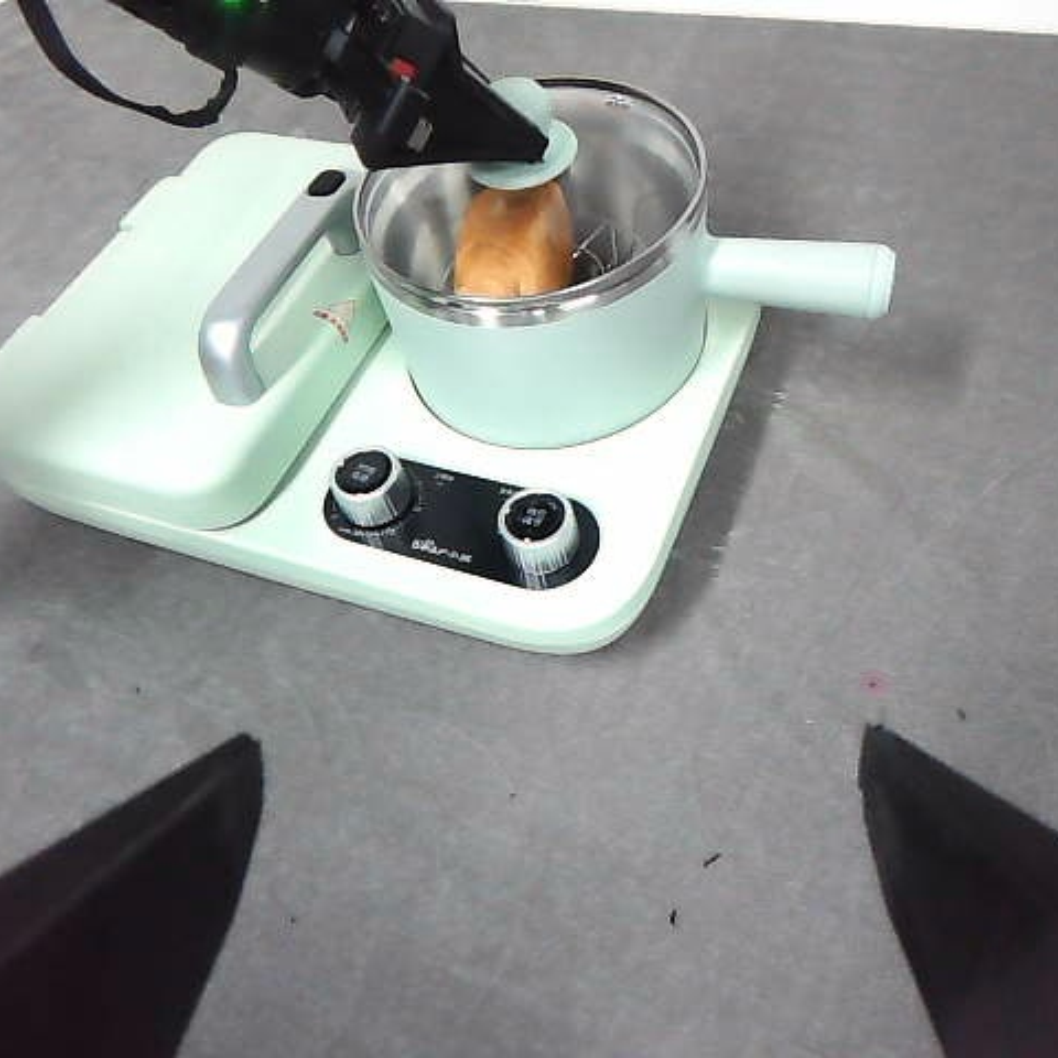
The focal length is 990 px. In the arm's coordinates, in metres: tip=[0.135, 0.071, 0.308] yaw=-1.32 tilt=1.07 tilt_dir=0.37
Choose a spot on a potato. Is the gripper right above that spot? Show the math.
Potato: at (516, 239)
Spot straight below the gripper: below the picture
Gap right in the picture ≈ -0.049 m
Gap up in the picture ≈ 0.314 m
Picture right, in the arm's axes = (cos(yaw), sin(yaw)) = (cos(-1.32), sin(-1.32)) = (0.248, -0.969)
Picture up, in the arm's axes = (-sin(yaw), cos(yaw)) = (0.969, 0.248)
Move = gap right × picture right + gap up × picture up = -0.049 × (0.248, -0.969) + 0.314 × (0.969, 0.248) = (0.292, 0.125) m
Target = tip + move = (0.135, 0.071) + (0.292, 0.125) = (0.427, 0.196) m
Length of the move = √(0.292² + 0.125²) = 0.318 m
Lined up (within 0.02 m)? 0.318 ≥ 0.02, so no
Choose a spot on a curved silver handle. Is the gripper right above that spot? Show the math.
Curved silver handle: at (252, 283)
Spot straight below the gripper: below the picture
Gap right in the picture ≈ -0.175 m
Gap up in the picture ≈ 0.323 m
Picture right, in the arm's axes = (cos(yaw), sin(yaw)) = (cos(-1.32), sin(-1.32)) = (0.248, -0.969)
Picture up, in the arm's axes = (-sin(yaw), cos(yaw)) = (0.969, 0.248)
Move = gap right × picture right + gap up × picture up = -0.175 × (0.248, -0.969) + 0.323 × (0.969, 0.248) = (0.270, 0.250) m
Target = tip + move = (0.135, 0.071) + (0.270, 0.250) = (0.405, 0.321) m
Length of the move = √(0.270² + 0.250²) = 0.368 m
Lined up (within 0.02 m)? 0.368 ≥ 0.02, so no
